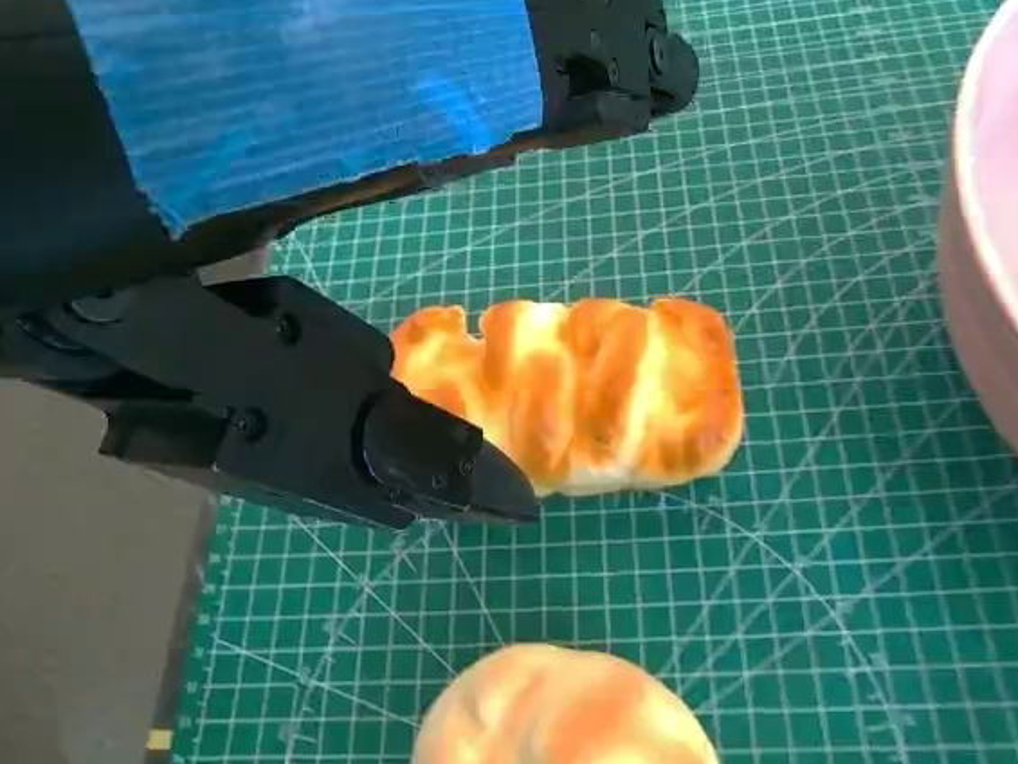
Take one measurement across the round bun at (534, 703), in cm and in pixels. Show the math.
Real size: about 6.4 cm
Opposite edges: (433, 703), (683, 703)
Size in the image = 683 - 433 = 250 px
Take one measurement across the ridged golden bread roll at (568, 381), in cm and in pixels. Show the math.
Real size: about 5.8 cm
Opposite edges: (565, 302), (573, 495)
Size in the image = sqrt((573 - 565)^2 + (495 - 302)^2) = 193 px
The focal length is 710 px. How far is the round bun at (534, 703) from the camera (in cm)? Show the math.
Depth = focal length * real size / size in the image = 710 * 6.4 / 250 = 18.2 cm
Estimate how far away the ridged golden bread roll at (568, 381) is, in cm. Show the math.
Depth = focal length * real size / size in the image = 710 * 5.8 / 193 = 21.3 cm
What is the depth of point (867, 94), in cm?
29.3
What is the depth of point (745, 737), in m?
0.193
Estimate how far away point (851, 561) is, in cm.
21.1
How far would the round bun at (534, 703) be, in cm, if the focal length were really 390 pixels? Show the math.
Depth = focal length * real size / size in the image = 390 * 6.4 / 250 = 10.0 cm
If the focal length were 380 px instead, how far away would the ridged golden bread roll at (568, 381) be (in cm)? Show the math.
Depth = focal length * real size / size in the image = 380 * 5.8 / 193 = 11.4 cm
